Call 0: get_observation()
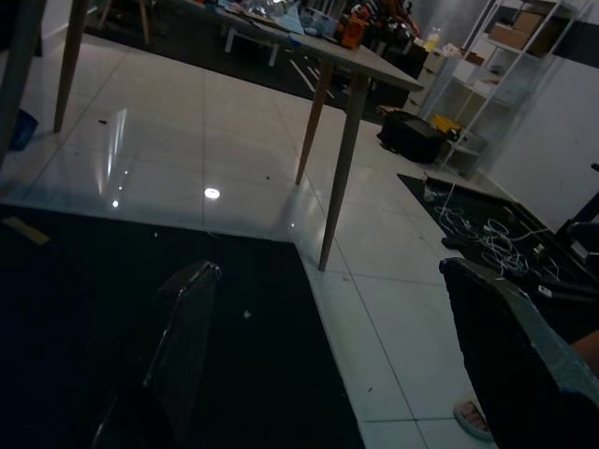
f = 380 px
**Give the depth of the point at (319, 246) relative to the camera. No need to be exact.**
I'd estimate 5 feet.

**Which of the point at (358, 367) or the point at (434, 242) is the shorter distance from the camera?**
the point at (358, 367)

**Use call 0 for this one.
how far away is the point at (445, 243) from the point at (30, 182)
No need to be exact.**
It's about 5 feet.

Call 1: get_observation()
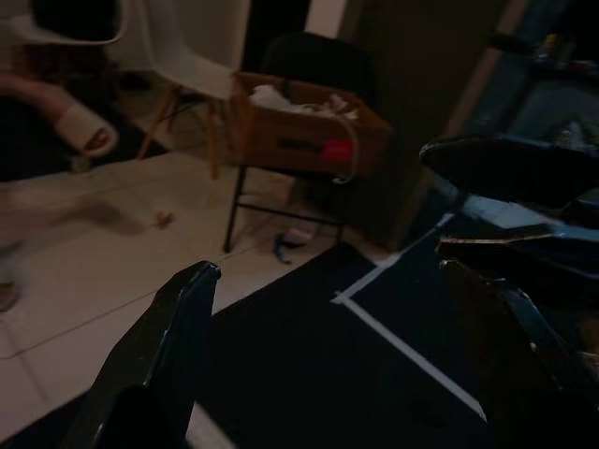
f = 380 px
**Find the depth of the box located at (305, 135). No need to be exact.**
Roughly 3 feet from the viewpoint.

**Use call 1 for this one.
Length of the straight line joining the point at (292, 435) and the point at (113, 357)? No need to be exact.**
About 3 feet apart.

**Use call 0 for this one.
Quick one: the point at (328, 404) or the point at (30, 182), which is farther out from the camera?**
That's the point at (30, 182).

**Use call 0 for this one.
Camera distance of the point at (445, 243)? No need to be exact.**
6 feet.

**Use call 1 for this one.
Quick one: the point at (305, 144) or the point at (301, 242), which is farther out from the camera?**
The point at (301, 242) is deeper.

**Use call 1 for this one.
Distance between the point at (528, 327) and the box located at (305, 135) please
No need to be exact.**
About 3 feet apart.

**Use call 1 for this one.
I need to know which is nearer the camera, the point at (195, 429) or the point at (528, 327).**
Should be the point at (528, 327).

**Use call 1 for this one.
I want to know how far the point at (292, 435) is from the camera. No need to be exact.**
The camera is 3 feet from the point at (292, 435).

